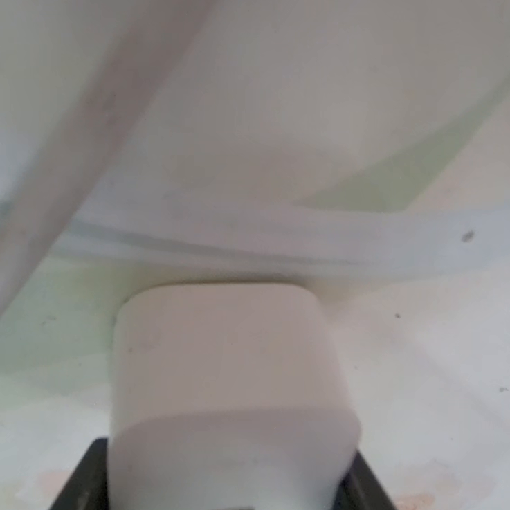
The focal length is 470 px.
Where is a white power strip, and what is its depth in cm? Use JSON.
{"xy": [235, 421], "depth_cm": 6.9}
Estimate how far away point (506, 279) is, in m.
0.106
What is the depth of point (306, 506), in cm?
8.3
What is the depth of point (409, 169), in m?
0.081
